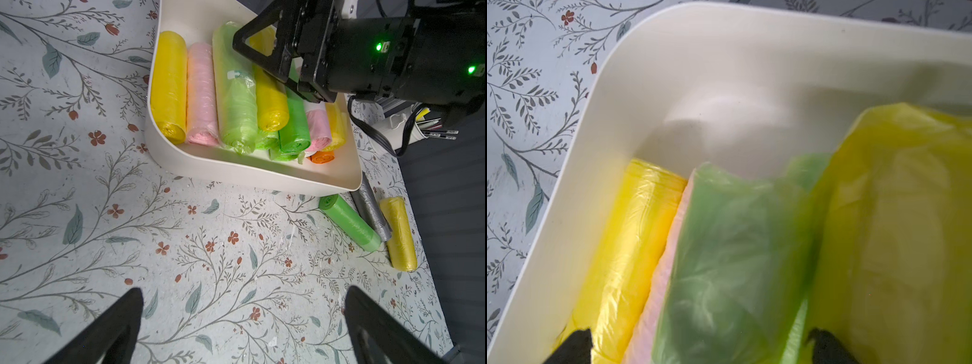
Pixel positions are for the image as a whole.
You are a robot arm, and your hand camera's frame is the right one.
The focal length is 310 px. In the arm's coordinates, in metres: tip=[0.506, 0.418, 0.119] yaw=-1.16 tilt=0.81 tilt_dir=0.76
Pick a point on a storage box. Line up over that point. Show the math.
Storage box: at (707, 42)
Going straight down, the gripper lands at: (710, 347)
Offset right in the image ~ -0.011 m
Offset up in the image ~ 0.128 m
Image right, in the arm's axes = (cos(yaw), sin(yaw)) = (cos(-1.16), sin(-1.16)) = (0.399, -0.917)
Image up, in the arm's axes = (-sin(yaw), cos(yaw)) = (0.917, 0.399)
Move = offset right * image right + offset up * image up = -0.011 * (0.399, -0.917) + 0.128 * (0.917, 0.399) = (0.113, 0.061) m
New position = tip + move = (0.506, 0.418) + (0.113, 0.061) = (0.619, 0.479) m
Length of the move = sqrt(0.113**2 + 0.061**2) = 0.128 m
Lined up before moving (within 0.02 m)? 0.128 >= 0.02, so no
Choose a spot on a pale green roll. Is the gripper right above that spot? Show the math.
Pale green roll: at (727, 283)
Going straight down, the gripper lands at: (710, 347)
Offset right in the image ~ 0.006 m
Offset up in the image ~ 0.018 m
Image right, in the arm's axes = (cos(yaw), sin(yaw)) = (cos(-1.16), sin(-1.16)) = (0.399, -0.917)
Image up, in the arm's axes = (-sin(yaw), cos(yaw)) = (0.917, 0.399)
Move = offset right * image right + offset up * image up = 0.006 * (0.399, -0.917) + 0.018 * (0.917, 0.399) = (0.019, 0.002) m
New position = tip + move = (0.506, 0.418) + (0.019, 0.002) = (0.525, 0.420) m
Length of the move = sqrt(0.019**2 + 0.002**2) = 0.019 m
Lined up (within 0.02 m)? 0.019 < 0.02, so yes
